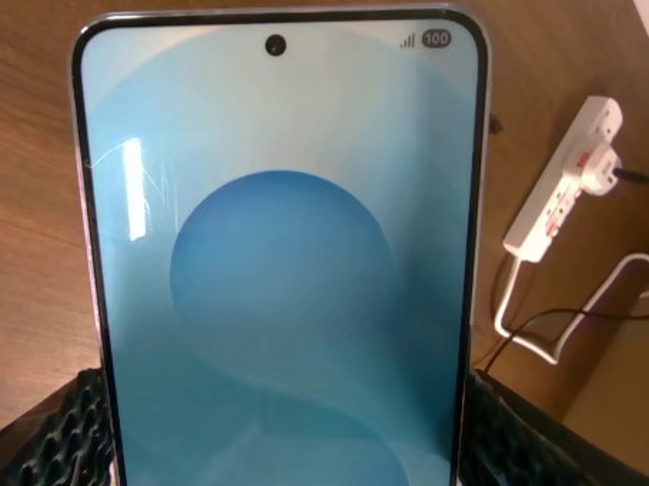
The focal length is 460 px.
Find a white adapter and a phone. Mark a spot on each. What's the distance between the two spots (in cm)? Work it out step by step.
White adapter: pixel (584, 161), depth: about 50.3 cm
Phone: pixel (283, 124), depth: about 7.9 cm
Gap across the image: about 33.0 cm
Depth gap = 50.3 - 7.9 = 42.4 cm
Straight-line distance = sqrt(gap across the image^2 + depth gap^2) = sqrt(33.0^2 + 42.4^2) = 53.7 cm
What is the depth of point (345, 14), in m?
0.075
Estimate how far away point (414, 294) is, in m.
0.085
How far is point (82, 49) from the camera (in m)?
0.077
